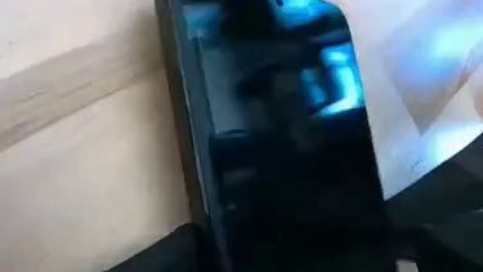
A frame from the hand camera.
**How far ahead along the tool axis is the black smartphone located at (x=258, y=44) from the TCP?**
0.4 in

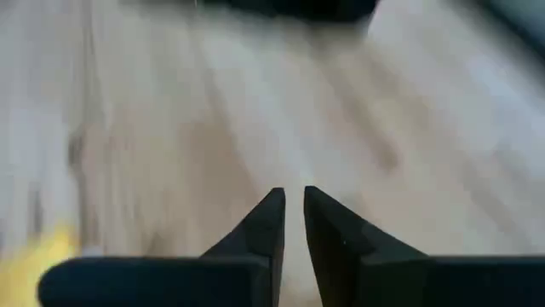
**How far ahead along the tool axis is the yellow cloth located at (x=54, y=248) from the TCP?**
2.5 in

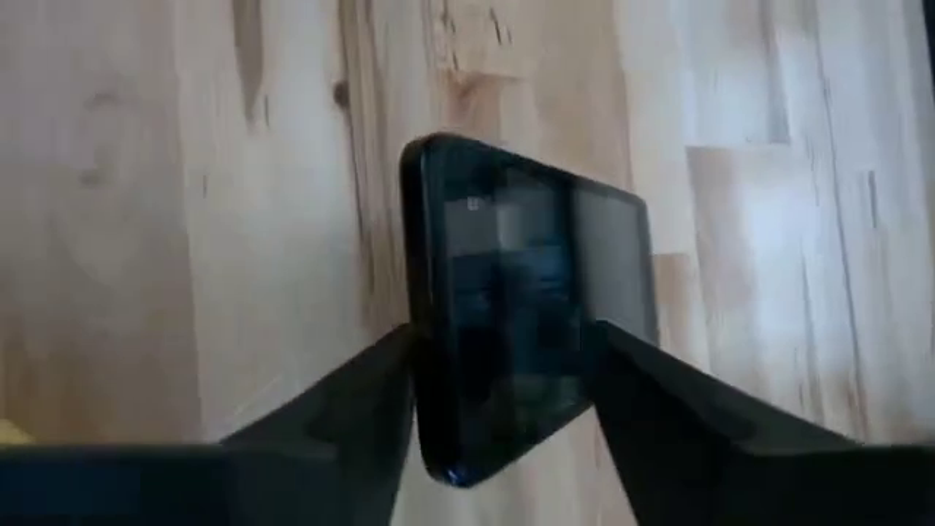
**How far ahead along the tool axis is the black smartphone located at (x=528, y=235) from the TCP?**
0.4 in

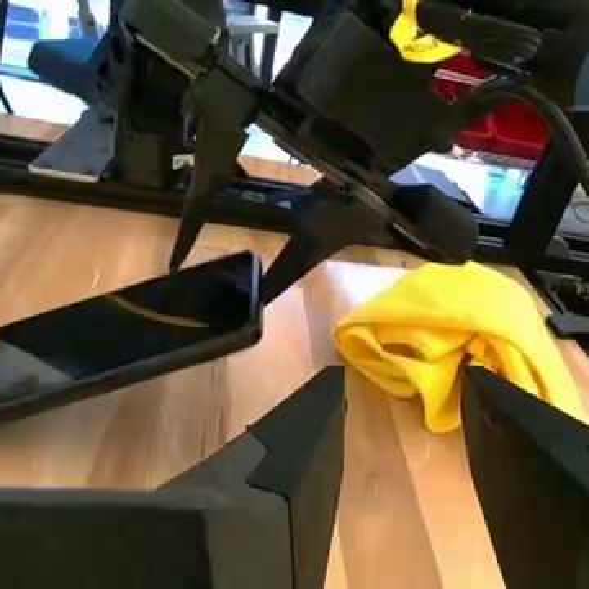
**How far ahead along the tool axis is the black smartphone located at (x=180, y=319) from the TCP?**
5.0 in

